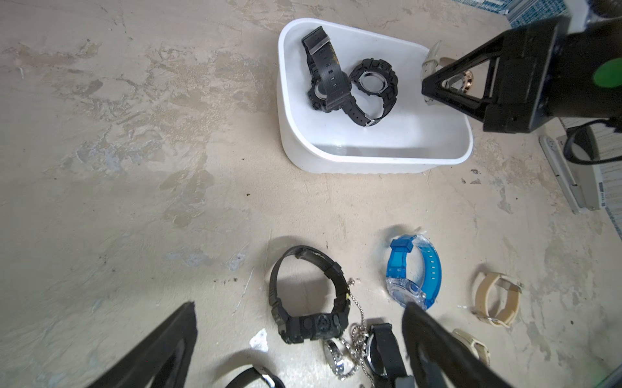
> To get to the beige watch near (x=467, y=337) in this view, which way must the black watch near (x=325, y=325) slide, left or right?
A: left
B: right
B: right
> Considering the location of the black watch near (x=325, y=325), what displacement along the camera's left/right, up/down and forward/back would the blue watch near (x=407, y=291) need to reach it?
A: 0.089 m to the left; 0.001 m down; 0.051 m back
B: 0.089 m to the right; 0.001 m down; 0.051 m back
A: 0.089 m to the left; 0.001 m down; 0.051 m back
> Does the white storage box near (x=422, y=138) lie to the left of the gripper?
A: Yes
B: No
B: No
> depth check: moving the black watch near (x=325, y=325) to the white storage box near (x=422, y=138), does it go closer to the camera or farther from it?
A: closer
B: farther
B: farther
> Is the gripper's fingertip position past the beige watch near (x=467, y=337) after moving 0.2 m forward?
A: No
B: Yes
B: Yes
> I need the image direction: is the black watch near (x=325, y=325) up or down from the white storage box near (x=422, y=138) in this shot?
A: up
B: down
B: down
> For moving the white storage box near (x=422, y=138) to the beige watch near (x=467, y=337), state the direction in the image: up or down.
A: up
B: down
B: down
